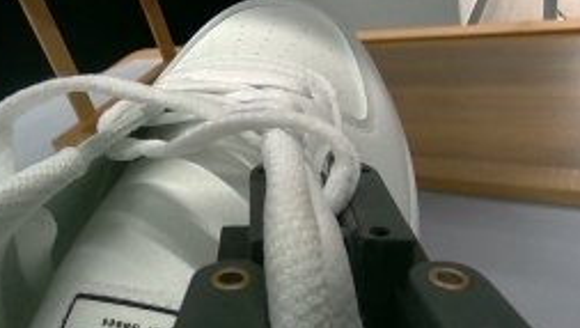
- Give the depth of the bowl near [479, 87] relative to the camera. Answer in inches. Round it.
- no bowl visible
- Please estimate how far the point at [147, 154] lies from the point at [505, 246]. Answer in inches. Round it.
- 8 inches
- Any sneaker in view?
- yes
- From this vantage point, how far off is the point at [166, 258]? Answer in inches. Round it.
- 4 inches
